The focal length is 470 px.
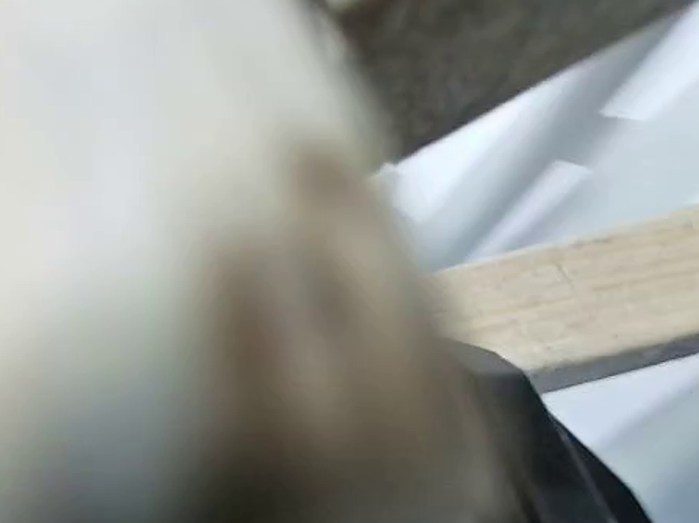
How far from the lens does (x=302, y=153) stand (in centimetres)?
5.4

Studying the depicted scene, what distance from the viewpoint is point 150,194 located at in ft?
0.152

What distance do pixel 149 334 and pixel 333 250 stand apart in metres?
0.021

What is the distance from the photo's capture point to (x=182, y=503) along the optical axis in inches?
1.77

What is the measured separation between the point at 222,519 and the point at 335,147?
43mm

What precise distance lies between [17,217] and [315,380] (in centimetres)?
3.1

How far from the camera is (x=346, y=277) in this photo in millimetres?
53

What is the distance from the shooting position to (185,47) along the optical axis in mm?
54

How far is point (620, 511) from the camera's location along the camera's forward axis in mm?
58

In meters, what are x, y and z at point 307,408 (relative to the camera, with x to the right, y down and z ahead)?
(-0.005, 0.016, 0.049)

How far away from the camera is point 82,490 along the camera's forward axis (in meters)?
0.042

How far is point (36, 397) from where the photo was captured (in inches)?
1.59

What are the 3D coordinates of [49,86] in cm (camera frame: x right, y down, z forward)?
(-2.9, -1.6, 4.7)

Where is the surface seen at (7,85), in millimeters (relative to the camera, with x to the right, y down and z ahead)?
(-32, -16, 46)

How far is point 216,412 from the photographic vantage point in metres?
0.046
